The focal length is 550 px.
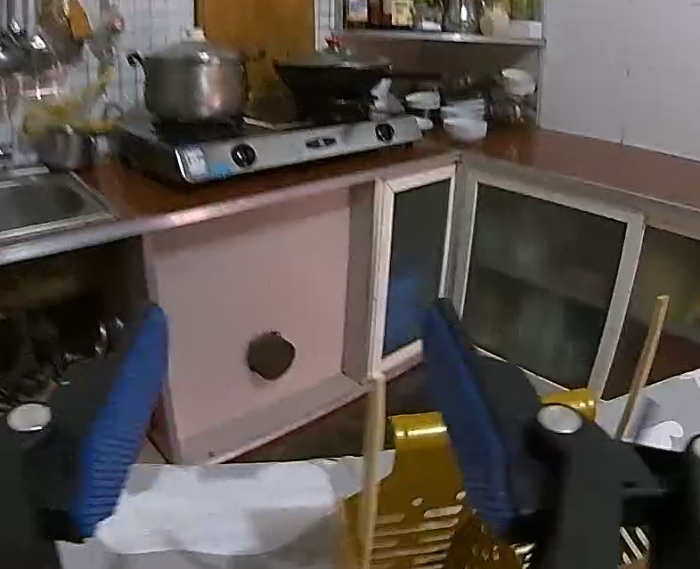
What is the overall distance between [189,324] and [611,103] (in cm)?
148.8

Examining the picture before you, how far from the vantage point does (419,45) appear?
1.89 metres

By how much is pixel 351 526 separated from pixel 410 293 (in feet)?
4.43

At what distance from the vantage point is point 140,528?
1.121 ft

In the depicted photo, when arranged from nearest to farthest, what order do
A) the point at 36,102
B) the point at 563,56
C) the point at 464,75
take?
1. the point at 36,102
2. the point at 563,56
3. the point at 464,75

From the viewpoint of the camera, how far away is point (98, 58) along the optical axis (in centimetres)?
122.4

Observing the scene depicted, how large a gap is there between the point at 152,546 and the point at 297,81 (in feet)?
4.07

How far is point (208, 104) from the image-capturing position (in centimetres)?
111.3

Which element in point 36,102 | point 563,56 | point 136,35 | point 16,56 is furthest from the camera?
point 563,56

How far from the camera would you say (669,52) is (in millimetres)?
1426

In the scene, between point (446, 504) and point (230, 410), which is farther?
point (230, 410)

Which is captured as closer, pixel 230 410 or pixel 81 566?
pixel 81 566

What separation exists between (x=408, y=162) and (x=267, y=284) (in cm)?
46.3

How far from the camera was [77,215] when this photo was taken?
0.90 m

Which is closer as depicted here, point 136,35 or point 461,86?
point 136,35

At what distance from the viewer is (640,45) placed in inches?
58.55

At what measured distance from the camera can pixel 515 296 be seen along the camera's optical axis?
1539 millimetres

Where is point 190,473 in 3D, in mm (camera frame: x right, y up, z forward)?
(-119, -152, 401)

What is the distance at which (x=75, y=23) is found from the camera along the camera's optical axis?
110.8 centimetres

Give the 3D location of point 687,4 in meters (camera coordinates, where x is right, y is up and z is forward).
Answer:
(1.089, 0.796, 1.319)

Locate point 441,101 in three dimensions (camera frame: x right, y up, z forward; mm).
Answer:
(346, 663, 1931)

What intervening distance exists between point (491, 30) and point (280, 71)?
77.3 centimetres

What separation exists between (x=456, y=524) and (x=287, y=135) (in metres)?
1.01
